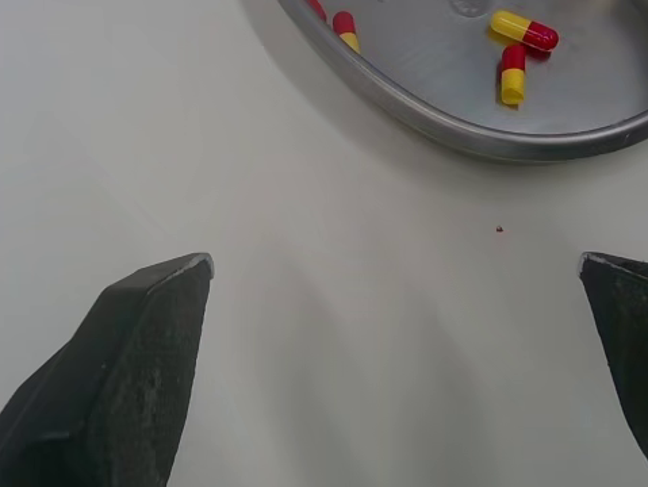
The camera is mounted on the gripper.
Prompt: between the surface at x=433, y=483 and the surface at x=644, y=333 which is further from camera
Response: surface at x=433, y=483

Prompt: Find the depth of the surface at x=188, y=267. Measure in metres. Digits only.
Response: 0.091

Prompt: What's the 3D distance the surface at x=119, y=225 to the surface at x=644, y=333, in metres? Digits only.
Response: 0.141

